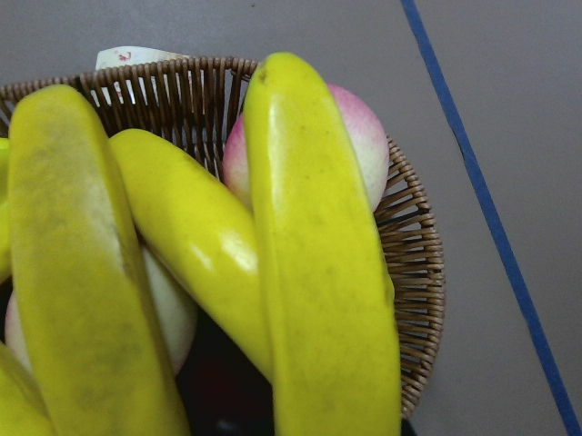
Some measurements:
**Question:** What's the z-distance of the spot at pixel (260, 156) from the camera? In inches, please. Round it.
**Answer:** 5 in.

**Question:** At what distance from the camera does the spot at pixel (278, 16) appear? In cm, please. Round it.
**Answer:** 28 cm.

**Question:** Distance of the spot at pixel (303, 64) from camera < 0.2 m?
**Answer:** Yes.

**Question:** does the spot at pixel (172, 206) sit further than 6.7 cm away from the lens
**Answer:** Yes.

